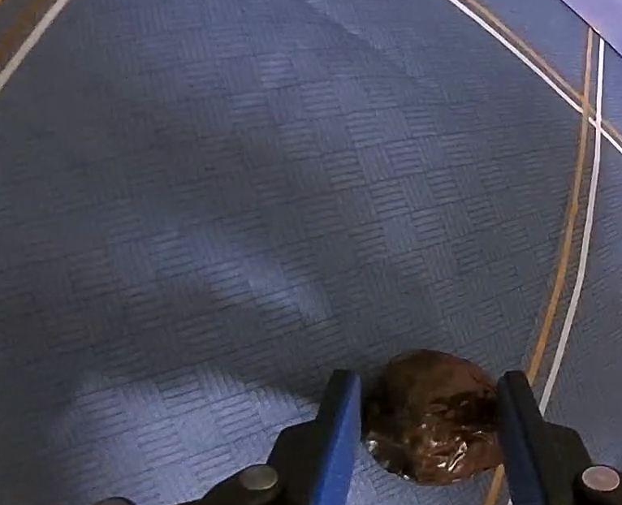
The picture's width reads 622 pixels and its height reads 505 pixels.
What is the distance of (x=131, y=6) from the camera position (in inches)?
5.10

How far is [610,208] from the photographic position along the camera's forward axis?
18.2 centimetres

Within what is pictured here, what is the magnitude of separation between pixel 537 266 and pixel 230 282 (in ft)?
0.345

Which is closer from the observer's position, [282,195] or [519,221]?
[282,195]

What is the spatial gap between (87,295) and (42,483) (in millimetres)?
48

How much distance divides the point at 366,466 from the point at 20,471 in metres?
0.092

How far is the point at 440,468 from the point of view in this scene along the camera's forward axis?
0.368 ft

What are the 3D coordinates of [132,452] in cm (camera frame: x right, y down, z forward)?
(-4.5, 4.7, 10.9)

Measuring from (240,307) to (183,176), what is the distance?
3.7 cm

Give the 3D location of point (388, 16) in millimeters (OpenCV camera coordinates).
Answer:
(24, -84, 161)

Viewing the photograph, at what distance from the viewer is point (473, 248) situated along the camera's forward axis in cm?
15.3

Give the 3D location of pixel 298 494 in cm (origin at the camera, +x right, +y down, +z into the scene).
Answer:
(-0.4, 4.0, 7.7)

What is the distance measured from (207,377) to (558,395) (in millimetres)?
118

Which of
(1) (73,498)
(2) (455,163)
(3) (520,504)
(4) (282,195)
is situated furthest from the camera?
(2) (455,163)

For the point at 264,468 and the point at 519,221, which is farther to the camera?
the point at 519,221

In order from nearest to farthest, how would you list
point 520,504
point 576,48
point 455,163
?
point 520,504 → point 455,163 → point 576,48

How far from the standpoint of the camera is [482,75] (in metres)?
0.171

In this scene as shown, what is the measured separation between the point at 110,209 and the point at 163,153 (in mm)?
20

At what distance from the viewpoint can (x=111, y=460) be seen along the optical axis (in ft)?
0.351

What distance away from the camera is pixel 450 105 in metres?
0.162

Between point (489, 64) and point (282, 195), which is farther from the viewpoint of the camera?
point (489, 64)

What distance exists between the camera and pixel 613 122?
0.198 meters

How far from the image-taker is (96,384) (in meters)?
0.110
